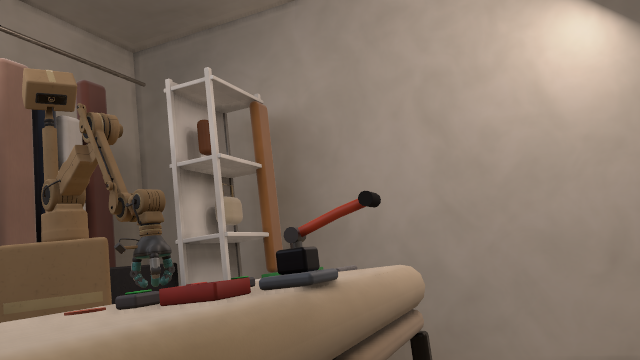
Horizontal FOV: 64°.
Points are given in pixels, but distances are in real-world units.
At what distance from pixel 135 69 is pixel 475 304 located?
328.3cm

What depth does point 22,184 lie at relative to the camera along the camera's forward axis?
2685 mm

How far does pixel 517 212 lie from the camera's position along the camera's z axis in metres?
3.14

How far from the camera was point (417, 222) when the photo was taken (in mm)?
3358

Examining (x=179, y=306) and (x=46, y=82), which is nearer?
(x=179, y=306)

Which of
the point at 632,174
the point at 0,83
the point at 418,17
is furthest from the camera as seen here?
the point at 418,17

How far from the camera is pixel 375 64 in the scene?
357.8 centimetres

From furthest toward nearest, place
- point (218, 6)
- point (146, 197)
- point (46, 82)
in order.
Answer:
point (218, 6), point (46, 82), point (146, 197)

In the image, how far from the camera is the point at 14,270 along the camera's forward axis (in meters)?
1.61

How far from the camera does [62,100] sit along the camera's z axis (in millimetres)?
2046

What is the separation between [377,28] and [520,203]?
1.53 m

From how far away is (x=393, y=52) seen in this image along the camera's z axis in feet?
11.61

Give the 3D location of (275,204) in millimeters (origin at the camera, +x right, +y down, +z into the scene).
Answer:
(-296, 163, 3430)

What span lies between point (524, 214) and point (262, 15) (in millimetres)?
2390

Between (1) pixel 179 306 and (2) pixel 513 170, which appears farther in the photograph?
(2) pixel 513 170

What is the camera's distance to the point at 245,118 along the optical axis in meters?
3.93

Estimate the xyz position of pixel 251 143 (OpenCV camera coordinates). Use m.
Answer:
(-0.517, -0.275, 3.885)

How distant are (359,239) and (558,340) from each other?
1333 millimetres

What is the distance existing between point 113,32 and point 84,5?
43.5 centimetres

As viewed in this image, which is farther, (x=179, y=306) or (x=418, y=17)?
(x=418, y=17)

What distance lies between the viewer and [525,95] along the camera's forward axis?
10.460 feet

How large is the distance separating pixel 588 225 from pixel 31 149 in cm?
314.7

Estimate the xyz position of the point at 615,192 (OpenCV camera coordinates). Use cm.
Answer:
(169.3, 7.2, 295.2)
